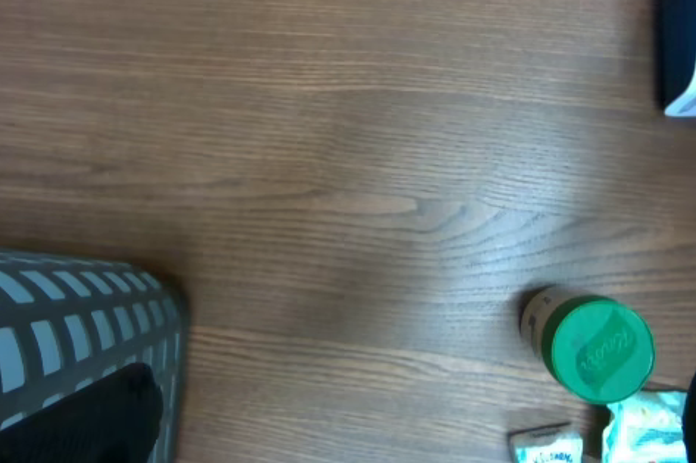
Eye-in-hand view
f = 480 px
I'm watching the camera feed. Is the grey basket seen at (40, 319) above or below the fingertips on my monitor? The grey basket seen at (40, 319) appears above the fingertips in the photo.
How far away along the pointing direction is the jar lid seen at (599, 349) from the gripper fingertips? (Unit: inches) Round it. The jar lid seen at (599, 349) is 6 inches ahead.
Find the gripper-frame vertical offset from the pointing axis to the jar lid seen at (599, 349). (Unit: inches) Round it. In the gripper's frame, the vertical correction needed to align with the jar lid seen at (599, 349) is 5 inches down.
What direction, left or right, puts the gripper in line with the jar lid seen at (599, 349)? That's right.
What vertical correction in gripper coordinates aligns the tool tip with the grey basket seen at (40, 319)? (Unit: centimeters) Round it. In the gripper's frame, the vertical correction needed to align with the grey basket seen at (40, 319) is 5 centimeters down.
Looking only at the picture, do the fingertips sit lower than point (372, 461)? No.
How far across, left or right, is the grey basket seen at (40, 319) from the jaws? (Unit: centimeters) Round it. Approximately 15 centimeters left.
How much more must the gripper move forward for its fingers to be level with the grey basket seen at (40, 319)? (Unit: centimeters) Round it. 9 centimeters.
